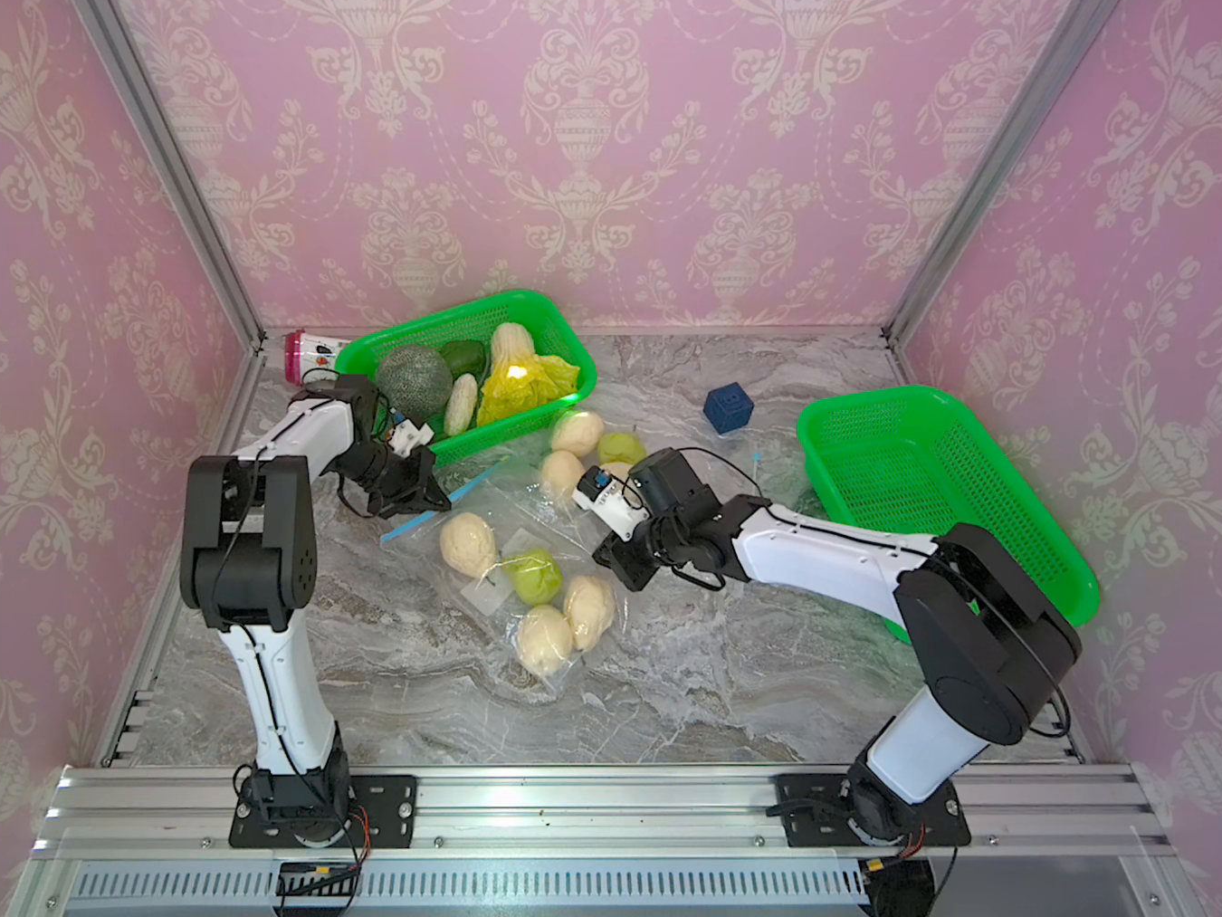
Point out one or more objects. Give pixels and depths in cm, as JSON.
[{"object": "pale cucumber", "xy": [462, 403], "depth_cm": 107.2}, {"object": "green avocado", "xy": [472, 357], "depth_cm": 111.6}]
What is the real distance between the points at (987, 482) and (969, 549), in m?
0.57
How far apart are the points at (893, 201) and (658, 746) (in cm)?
86.7
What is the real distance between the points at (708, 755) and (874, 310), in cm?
83.9
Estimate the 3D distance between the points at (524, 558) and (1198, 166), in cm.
85.6
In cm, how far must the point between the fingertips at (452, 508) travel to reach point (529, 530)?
11.3
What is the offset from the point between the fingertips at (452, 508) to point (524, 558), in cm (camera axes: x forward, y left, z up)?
-7.6, -10.3, -5.3
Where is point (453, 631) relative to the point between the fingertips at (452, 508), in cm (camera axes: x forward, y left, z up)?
-5.6, -0.8, -15.3
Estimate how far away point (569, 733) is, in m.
0.81
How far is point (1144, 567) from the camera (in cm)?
76.2
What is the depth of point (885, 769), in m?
0.64
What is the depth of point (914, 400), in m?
1.01
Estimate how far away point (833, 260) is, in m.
1.14
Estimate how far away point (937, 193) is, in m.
1.04
